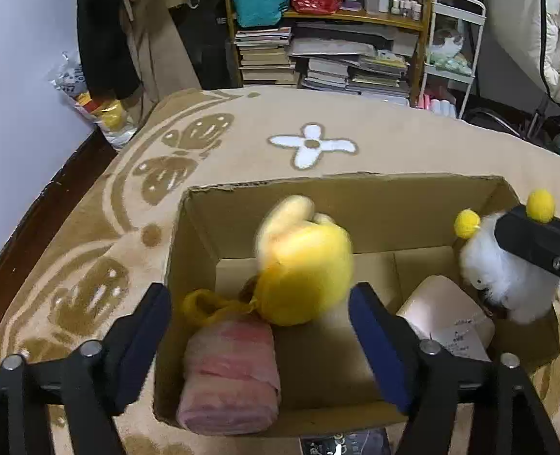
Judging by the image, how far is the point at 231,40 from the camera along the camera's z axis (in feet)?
2.92

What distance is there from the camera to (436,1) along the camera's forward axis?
637mm

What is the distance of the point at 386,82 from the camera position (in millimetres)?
977

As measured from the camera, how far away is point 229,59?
0.98 metres

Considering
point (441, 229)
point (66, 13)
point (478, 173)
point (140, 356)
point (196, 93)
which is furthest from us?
point (66, 13)

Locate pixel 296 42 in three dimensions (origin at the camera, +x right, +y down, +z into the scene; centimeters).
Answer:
(6.8, -65.7, 91.7)

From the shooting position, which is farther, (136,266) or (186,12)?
(186,12)

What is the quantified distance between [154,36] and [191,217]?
937 mm

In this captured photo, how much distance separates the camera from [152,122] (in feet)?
1.55

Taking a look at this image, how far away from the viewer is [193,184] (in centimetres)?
33.7

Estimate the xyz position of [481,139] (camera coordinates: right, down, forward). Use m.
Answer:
(0.335, -0.137, 0.394)

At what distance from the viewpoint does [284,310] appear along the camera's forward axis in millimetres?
191

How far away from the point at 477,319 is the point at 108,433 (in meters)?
0.23

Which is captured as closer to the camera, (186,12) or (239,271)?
(239,271)

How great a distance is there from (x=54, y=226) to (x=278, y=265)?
3.778 feet

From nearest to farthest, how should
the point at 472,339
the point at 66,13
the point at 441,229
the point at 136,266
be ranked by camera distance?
1. the point at 472,339
2. the point at 441,229
3. the point at 136,266
4. the point at 66,13

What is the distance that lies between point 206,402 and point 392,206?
0.575ft

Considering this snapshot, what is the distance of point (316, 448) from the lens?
0.17m

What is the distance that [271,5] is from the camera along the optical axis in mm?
761

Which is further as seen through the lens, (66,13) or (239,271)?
(66,13)

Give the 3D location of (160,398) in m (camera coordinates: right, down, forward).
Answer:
(-0.057, 0.085, 0.121)

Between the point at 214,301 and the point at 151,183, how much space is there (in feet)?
0.75

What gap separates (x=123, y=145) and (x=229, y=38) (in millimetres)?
583
